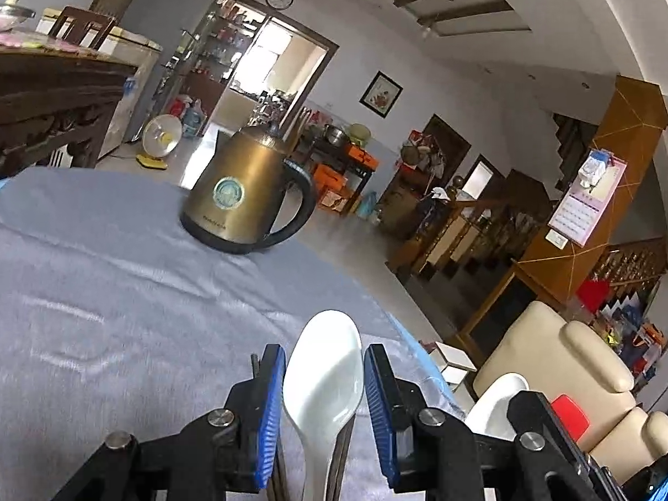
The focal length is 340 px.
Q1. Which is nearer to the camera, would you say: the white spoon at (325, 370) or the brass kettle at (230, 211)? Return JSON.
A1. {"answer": "white spoon"}

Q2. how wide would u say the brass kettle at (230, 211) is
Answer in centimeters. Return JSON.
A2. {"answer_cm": 21.8}

